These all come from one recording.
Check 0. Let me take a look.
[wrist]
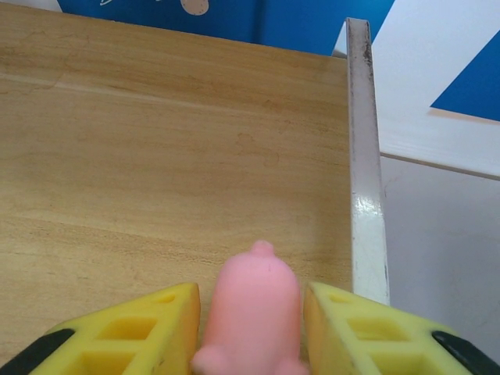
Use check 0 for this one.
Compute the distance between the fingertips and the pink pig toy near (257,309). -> 7mm, roughly.
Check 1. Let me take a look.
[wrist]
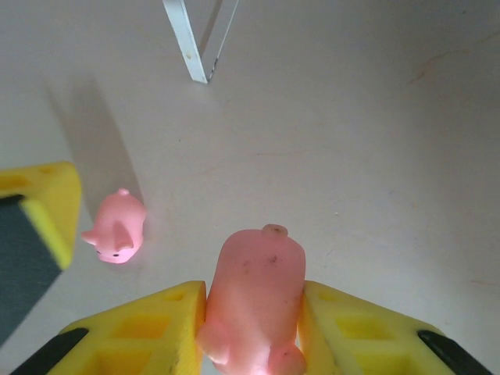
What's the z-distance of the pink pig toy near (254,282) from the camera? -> Approximately 84mm.
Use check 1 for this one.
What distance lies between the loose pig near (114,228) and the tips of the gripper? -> That's about 127mm.
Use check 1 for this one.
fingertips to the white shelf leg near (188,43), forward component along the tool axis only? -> Something like 128mm.
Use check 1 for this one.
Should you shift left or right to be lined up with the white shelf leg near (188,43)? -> The white shelf leg near (188,43)? left.
